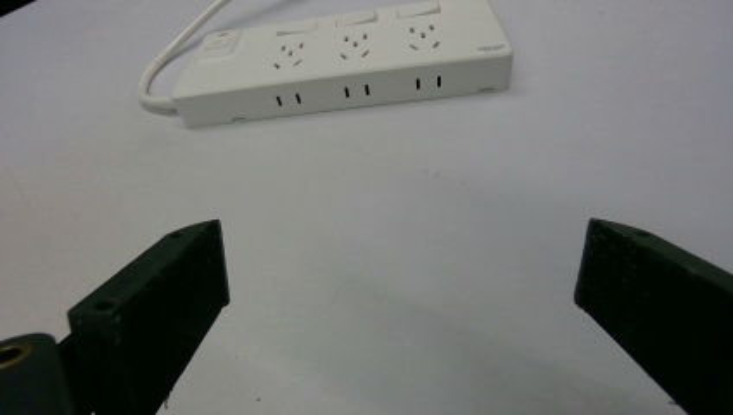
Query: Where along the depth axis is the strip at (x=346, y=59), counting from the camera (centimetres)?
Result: 23.4
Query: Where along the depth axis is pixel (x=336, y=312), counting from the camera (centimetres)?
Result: 15.2
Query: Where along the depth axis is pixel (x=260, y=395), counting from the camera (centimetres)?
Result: 13.5
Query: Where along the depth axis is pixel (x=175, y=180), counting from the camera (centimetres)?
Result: 22.0
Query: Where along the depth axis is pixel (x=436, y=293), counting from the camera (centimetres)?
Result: 15.0
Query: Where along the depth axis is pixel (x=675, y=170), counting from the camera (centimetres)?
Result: 17.1
